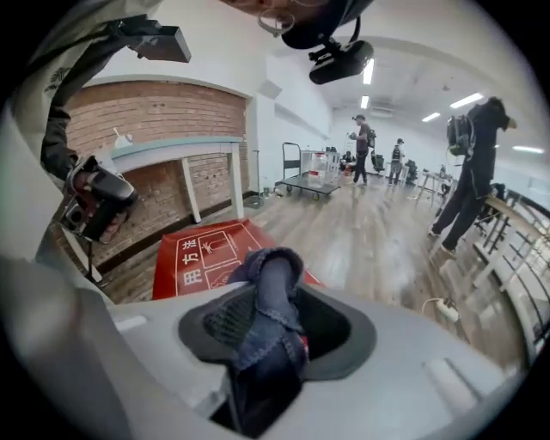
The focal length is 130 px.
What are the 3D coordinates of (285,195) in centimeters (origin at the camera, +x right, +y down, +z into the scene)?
(14.8, -41.0, 205.1)

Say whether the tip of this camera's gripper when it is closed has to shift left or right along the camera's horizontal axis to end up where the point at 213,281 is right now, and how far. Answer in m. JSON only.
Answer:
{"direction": "left", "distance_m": 0.071}

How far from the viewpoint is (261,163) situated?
1.746 meters

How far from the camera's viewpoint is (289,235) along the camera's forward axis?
1.119 metres

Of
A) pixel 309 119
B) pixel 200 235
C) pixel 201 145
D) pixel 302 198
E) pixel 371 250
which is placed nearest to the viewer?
pixel 200 235

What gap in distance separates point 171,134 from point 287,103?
6.898 feet

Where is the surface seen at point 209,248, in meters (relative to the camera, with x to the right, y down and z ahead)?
(-0.108, 0.044, 0.192)

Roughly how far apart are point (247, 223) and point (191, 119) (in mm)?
1409

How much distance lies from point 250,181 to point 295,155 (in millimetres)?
1588

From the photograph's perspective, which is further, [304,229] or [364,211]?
[364,211]

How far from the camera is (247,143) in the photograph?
5.453ft

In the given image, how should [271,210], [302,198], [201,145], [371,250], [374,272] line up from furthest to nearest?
[302,198], [271,210], [371,250], [374,272], [201,145]

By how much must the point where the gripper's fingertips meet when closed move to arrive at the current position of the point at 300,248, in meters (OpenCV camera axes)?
(0.190, 0.160, 0.869)

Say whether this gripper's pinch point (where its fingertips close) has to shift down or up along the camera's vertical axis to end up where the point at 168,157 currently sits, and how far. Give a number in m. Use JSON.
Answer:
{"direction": "up", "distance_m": 0.292}

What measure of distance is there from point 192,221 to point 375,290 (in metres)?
1.721

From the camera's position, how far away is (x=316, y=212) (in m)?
1.526

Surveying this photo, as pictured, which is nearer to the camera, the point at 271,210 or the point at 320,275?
the point at 320,275

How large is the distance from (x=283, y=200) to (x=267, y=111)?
4.386 feet

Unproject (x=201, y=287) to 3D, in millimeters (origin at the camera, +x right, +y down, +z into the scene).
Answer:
(-89, 79, 133)

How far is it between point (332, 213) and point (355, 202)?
28.22 inches

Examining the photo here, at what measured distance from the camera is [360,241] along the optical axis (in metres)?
1.045

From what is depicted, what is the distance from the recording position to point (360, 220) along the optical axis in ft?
4.512

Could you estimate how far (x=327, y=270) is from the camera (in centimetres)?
79.3

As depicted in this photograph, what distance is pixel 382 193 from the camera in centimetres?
246.4

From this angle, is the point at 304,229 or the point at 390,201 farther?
the point at 390,201

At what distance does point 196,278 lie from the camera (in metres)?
0.143

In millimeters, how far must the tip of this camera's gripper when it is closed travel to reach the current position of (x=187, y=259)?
139
